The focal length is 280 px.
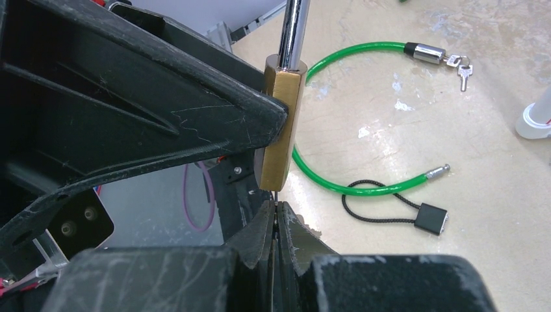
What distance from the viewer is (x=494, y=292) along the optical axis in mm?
325

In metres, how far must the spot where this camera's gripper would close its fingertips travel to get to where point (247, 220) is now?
0.358

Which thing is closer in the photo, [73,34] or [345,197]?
[73,34]

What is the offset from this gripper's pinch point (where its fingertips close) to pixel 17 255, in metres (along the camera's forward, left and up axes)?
(0.002, 0.140, -0.025)

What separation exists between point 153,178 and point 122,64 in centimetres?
58.7

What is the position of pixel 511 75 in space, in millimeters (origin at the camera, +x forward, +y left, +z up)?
(380, -314, 115)

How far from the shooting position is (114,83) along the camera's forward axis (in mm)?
90

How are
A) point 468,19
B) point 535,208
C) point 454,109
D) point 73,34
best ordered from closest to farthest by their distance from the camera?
1. point 73,34
2. point 535,208
3. point 454,109
4. point 468,19

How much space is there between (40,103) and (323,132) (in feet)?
1.373

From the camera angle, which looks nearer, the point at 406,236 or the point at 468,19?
the point at 406,236

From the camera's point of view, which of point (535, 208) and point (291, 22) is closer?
point (291, 22)

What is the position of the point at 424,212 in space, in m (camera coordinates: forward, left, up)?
(0.365, -0.187, -0.068)

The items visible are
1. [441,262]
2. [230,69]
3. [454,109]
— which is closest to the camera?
[441,262]

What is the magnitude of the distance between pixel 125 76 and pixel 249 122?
4.2cm

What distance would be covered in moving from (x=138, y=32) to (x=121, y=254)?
0.236 ft

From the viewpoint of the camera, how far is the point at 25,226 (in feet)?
0.343

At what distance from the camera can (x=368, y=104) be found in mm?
459

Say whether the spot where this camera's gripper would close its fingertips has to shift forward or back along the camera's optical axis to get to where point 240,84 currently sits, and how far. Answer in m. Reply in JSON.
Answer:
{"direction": "back", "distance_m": 0.057}

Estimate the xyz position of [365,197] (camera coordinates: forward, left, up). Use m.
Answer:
(0.420, -0.126, -0.056)

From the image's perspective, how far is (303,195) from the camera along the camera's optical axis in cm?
46.5

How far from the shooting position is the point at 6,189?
0.328ft

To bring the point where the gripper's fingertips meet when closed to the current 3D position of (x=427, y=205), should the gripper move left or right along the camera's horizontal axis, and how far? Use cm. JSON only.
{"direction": "right", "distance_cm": 19.4}

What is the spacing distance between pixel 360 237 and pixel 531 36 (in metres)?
0.364

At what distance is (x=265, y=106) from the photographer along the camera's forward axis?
89mm

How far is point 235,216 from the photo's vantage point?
500mm

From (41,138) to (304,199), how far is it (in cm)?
39.0

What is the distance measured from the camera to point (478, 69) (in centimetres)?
40.0
